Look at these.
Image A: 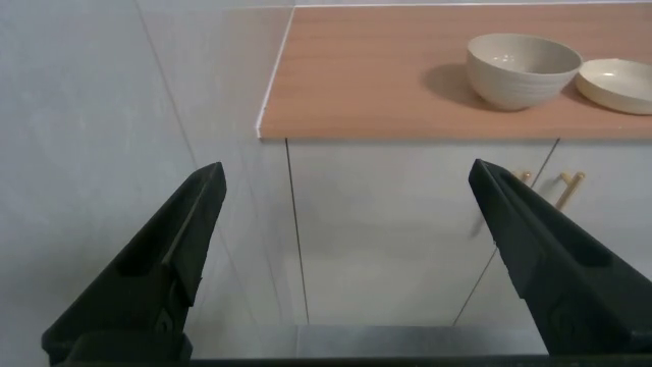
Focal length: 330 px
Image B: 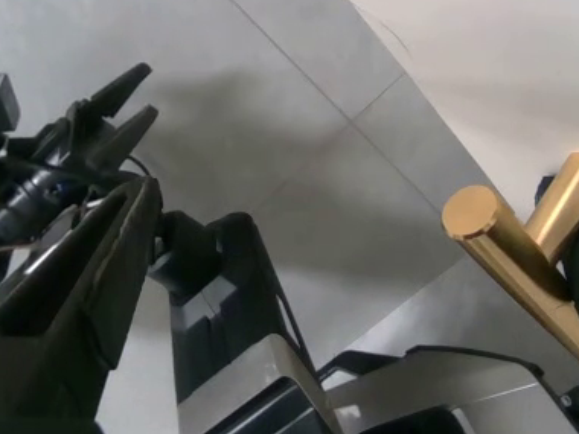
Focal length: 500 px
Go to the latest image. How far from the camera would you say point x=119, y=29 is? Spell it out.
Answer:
Fifty-six centimetres.
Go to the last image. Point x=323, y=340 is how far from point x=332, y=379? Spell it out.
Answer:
Twenty-nine centimetres.
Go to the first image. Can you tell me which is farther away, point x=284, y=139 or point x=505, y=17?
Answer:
Point x=505, y=17.
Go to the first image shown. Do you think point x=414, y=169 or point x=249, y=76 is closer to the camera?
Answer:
Point x=249, y=76.
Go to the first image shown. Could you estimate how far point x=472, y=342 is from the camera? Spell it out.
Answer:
Ninety-nine centimetres.
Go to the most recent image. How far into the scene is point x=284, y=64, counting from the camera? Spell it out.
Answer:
Sixty-one centimetres.
